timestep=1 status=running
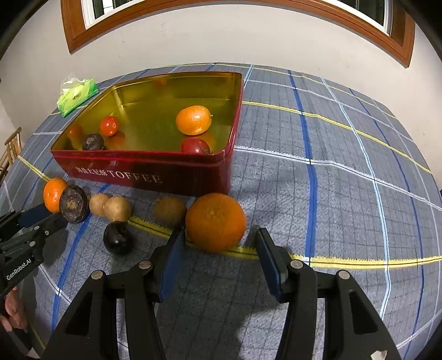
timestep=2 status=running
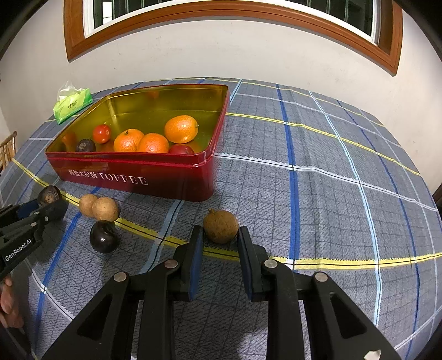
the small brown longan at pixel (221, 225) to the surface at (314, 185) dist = 0.12 m
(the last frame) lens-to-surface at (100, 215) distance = 0.12 m
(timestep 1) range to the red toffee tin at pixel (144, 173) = 0.13 m
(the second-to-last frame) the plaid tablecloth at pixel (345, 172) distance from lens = 0.16 m
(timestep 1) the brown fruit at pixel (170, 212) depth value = 0.12 m
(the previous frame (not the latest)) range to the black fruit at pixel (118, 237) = 0.11 m
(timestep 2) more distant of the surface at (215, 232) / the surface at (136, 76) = The surface at (136, 76)
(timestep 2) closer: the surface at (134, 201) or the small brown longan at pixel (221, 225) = The small brown longan at pixel (221, 225)
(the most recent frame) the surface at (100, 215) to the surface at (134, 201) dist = 0.04 m
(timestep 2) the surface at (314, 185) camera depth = 0.16 m
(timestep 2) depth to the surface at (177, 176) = 0.13 m
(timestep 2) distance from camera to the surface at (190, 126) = 0.18 m
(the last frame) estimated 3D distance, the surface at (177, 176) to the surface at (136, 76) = 0.69 m
